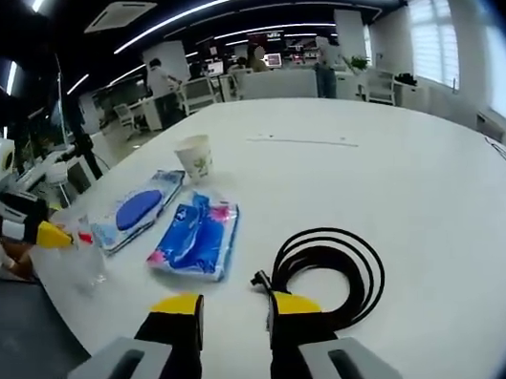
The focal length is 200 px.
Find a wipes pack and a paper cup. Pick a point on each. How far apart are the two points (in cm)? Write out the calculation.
Wipes pack: pixel (196, 245), depth ≈ 24.5 cm
Paper cup: pixel (194, 155), depth ≈ 35.6 cm
Offset in the image plane ≈ 14.3 cm
Depth offset = 35.6 − 24.5 = 11.1 cm
Straight-line distance = √(offset in the image plane² + depth offset²) = √(14.3² + 11.1²) = 18.1 cm
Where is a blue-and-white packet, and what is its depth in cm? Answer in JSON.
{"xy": [130, 215], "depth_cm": 34.3}
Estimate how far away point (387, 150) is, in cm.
36.8
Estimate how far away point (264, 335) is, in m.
0.161
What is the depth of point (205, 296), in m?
0.208
